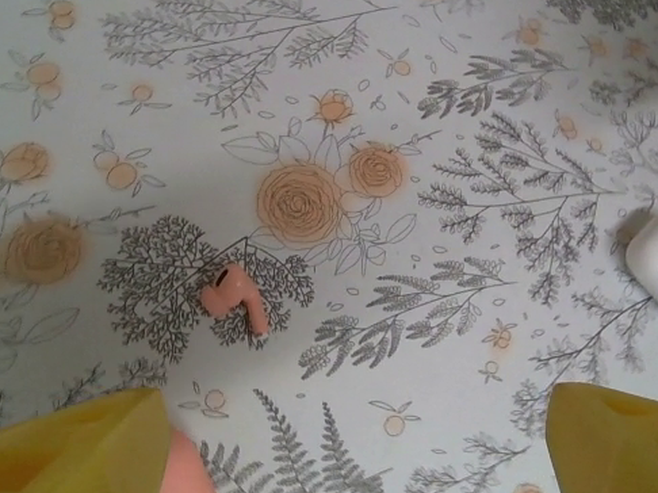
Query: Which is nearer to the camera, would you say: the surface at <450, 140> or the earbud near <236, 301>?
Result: earbud near <236, 301>
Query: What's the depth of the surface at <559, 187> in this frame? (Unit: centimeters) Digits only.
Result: 27.5
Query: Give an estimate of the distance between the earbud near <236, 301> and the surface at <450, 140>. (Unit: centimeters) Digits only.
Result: 13.8
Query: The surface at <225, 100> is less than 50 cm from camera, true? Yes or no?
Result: Yes
